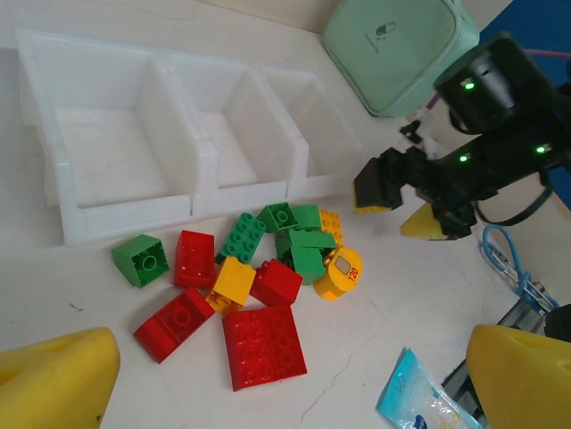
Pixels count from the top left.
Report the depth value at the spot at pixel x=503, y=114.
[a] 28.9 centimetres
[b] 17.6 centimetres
[a]

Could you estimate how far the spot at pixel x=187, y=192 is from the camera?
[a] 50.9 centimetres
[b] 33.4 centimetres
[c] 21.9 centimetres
[b]

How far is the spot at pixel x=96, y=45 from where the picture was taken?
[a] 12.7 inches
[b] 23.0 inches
[a]

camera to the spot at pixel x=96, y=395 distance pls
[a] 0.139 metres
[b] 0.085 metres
[b]

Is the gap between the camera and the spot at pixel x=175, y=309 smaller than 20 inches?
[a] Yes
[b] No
[a]

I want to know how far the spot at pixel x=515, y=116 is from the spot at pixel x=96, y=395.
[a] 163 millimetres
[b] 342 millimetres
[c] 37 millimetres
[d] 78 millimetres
[b]

